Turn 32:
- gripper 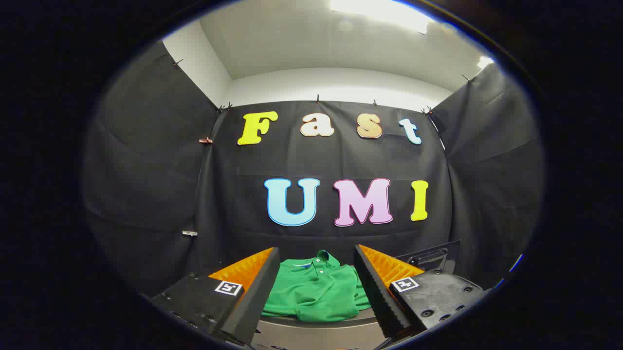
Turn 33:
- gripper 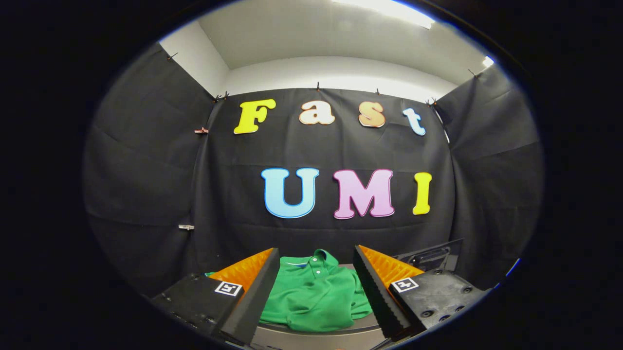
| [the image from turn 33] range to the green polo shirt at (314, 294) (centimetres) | 18.9 |
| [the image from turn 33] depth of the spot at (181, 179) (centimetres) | 70.1 |
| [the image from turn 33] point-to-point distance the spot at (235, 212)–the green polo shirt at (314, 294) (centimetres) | 76.9 |
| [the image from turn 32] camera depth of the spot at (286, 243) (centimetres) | 81.0 |
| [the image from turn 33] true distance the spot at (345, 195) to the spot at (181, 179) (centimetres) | 97.7 |
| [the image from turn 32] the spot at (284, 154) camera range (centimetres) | 96.7 |
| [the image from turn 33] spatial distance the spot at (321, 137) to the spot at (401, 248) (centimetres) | 92.5 |
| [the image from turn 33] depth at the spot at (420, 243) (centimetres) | 79.6 |
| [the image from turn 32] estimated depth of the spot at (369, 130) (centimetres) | 105.8 |
